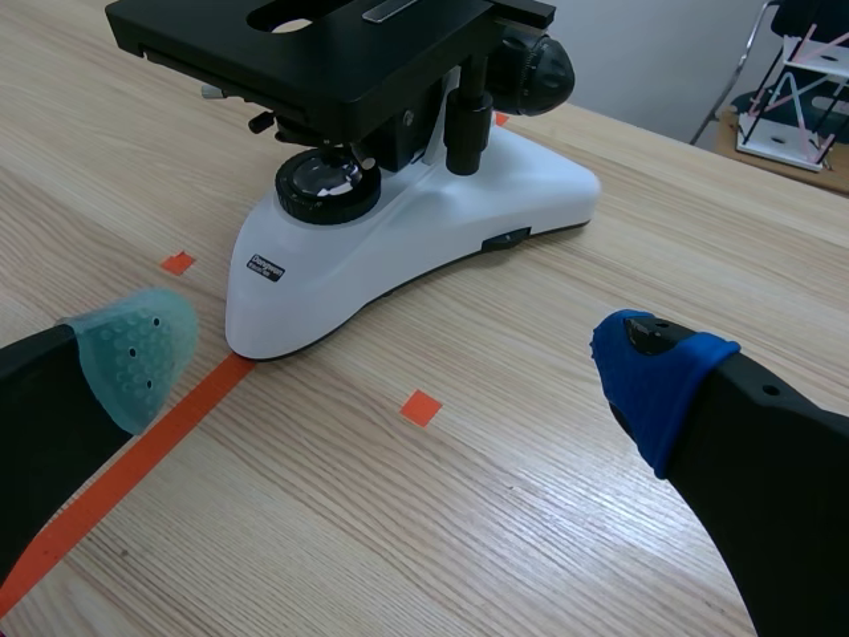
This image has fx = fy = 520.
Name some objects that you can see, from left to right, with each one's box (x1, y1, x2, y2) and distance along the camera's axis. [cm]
- orange tape strip: [0, 354, 255, 618], 26.3 cm
- white and black microscope: [106, 0, 600, 360], 34.4 cm
- orange tape square: [162, 251, 195, 276], 38.1 cm
- orange tape square: [401, 390, 443, 429], 32.0 cm

